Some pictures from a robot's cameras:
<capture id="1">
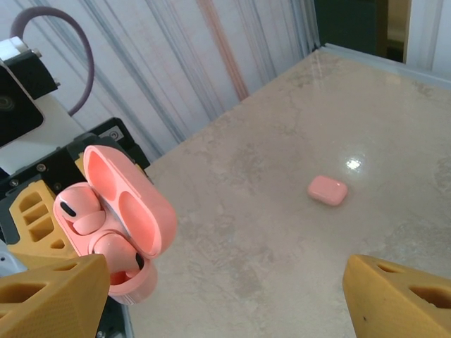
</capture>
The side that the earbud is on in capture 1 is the left.
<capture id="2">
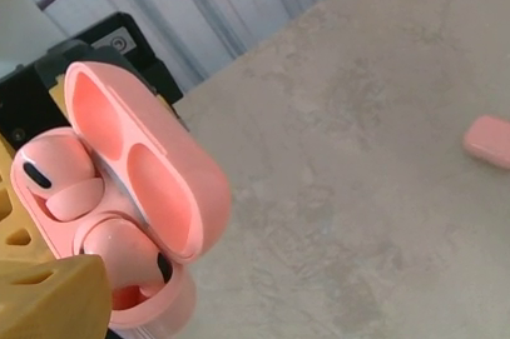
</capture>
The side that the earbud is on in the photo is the left.
